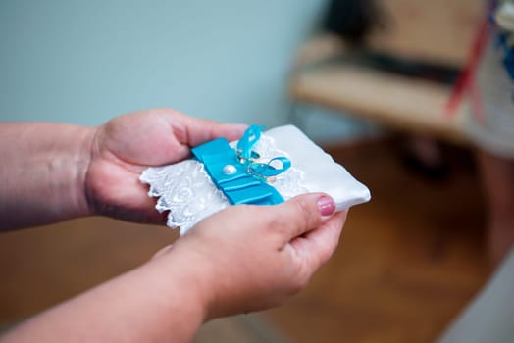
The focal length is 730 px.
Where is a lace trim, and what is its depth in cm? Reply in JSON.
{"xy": [201, 191], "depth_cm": 55.0}
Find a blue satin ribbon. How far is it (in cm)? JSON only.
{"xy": [241, 170], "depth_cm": 56.3}
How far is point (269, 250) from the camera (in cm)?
47.8
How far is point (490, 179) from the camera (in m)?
0.777
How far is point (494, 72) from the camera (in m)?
0.701
